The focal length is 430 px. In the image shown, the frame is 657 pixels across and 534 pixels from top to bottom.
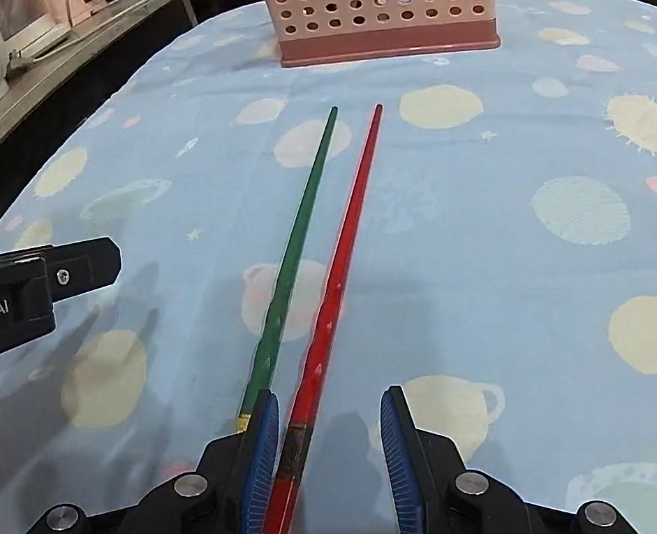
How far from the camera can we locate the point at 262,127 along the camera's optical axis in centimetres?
27.9

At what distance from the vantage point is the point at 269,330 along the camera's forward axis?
0.171m

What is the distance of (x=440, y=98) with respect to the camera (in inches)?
10.13

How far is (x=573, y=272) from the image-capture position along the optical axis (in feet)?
0.517

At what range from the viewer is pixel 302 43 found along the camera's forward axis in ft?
1.073

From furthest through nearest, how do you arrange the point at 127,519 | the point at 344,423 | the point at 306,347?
the point at 306,347 → the point at 344,423 → the point at 127,519

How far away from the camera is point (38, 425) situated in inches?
6.50

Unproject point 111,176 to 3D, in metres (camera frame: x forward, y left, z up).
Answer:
(0.293, 0.163, 0.070)

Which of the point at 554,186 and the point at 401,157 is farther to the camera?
the point at 401,157

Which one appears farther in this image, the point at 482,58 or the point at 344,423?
the point at 482,58

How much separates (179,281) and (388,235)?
103 millimetres

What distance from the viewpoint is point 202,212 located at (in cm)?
23.4

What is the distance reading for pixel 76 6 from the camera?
59.8cm

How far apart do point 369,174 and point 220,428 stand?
0.471ft

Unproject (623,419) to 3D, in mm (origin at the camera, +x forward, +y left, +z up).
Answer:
(116, -101, -50)

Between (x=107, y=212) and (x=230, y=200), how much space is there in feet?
0.321

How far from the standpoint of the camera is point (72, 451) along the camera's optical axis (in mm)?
153

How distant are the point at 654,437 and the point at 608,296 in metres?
0.060

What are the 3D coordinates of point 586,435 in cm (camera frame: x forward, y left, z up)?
(11.6, -8.6, -5.4)

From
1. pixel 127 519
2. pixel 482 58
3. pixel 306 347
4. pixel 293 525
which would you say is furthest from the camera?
pixel 482 58

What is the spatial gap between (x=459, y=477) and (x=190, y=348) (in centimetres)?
13.2

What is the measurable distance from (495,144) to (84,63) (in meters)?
0.479

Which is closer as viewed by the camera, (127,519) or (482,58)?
(127,519)
